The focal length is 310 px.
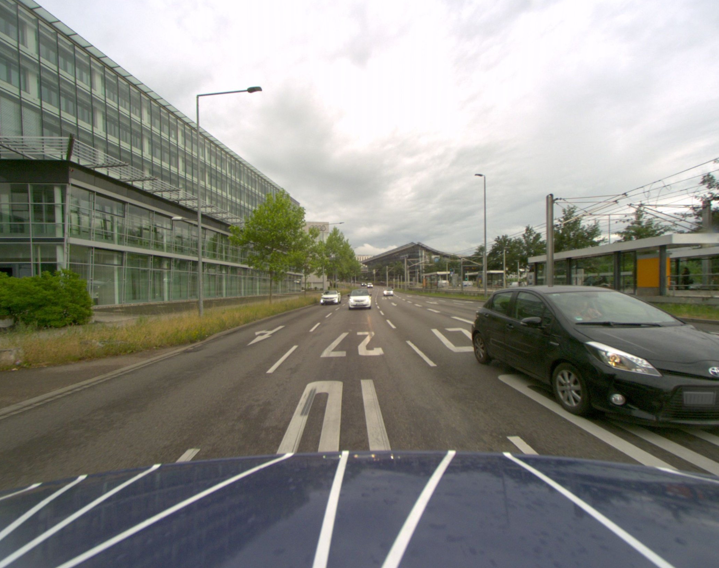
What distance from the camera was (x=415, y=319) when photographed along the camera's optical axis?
629 inches

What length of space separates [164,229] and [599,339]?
30.3 meters

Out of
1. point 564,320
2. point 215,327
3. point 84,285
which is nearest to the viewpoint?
point 564,320

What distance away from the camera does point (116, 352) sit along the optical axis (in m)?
7.89

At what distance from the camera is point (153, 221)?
25.0m

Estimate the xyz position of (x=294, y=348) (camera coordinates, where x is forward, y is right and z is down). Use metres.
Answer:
(9.06, -1.92, 1.91)

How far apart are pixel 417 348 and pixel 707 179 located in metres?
43.5

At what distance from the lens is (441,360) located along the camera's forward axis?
7190 mm

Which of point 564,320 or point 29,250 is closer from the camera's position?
point 564,320

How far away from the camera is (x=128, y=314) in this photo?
18.7 metres

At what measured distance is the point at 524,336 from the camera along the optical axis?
4456 millimetres

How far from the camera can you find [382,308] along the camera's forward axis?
24961 millimetres

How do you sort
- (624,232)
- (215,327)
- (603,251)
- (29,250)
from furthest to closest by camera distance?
(624,232)
(29,250)
(603,251)
(215,327)

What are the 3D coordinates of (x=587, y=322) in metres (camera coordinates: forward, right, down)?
(5.21, 3.66, 0.63)

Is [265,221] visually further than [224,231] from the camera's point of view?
No

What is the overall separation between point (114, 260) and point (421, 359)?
24579mm

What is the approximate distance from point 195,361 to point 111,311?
53.9 feet

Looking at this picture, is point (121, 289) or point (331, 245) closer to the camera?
point (121, 289)

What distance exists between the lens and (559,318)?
546 centimetres

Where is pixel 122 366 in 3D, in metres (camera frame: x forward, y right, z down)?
(7.21, -5.67, 1.98)

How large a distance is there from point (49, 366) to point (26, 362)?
398mm

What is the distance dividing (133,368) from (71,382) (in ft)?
4.15

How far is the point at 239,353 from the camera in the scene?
8573 millimetres
